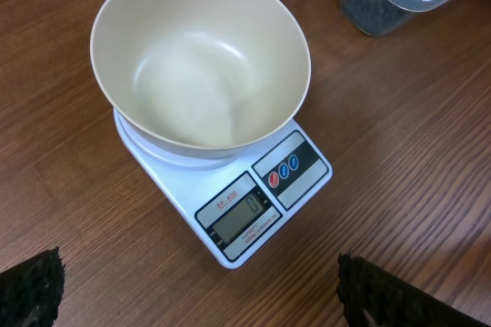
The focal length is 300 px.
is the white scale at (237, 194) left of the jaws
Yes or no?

No

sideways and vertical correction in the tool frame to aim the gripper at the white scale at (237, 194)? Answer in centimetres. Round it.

right by 3 / down by 7

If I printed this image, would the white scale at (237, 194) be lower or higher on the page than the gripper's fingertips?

Higher

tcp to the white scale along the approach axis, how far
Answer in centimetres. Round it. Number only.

16

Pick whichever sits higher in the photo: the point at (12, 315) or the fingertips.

The fingertips

